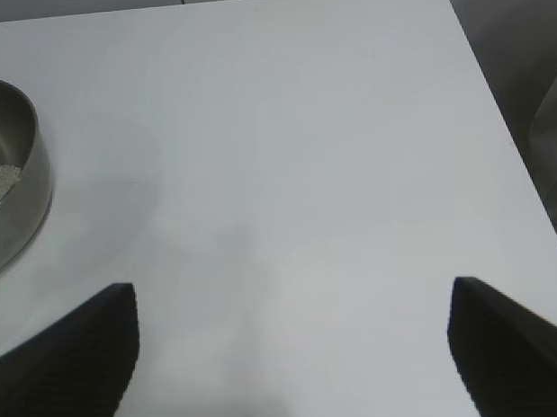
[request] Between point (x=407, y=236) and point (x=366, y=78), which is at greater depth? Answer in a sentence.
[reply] It's point (x=366, y=78).
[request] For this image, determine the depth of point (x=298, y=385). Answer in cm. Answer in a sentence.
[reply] The camera is 30.4 centimeters from point (x=298, y=385).
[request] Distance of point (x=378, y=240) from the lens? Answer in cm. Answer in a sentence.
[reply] The depth is 36.8 centimeters.
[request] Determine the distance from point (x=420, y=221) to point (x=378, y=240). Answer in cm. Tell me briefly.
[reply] Somewhere around 4.0 centimeters.
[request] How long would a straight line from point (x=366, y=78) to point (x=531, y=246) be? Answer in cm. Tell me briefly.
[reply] Somewhere around 23.7 centimeters.
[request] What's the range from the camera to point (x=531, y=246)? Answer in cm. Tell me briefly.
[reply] 35.9 centimeters, roughly.
